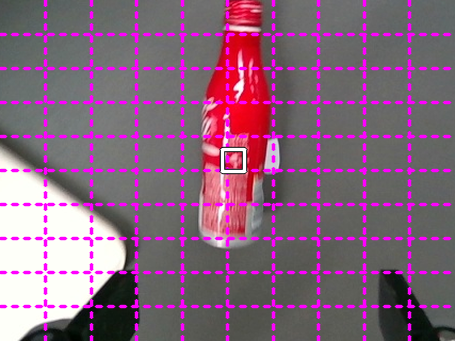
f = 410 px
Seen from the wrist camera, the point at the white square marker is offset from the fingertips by 1.0 inches left.
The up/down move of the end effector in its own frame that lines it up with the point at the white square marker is 0.7 inches up.
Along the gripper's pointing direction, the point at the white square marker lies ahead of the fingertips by 5.8 inches.
